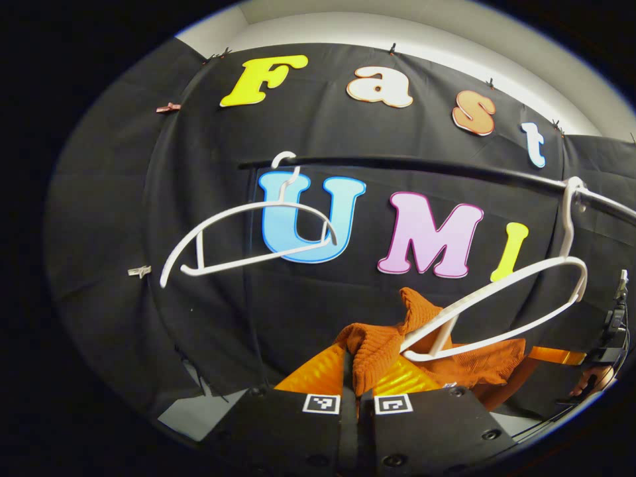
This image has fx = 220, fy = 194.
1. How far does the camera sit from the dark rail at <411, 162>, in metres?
Approximately 0.196 metres
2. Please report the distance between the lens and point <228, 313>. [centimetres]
Approximately 76.8 centimetres
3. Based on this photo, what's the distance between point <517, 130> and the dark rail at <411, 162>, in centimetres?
Approximately 92.5 centimetres
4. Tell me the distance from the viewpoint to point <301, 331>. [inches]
Approximately 30.2 inches
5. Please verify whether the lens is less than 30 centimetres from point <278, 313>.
No
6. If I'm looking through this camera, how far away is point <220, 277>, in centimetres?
Approximately 73.0 centimetres
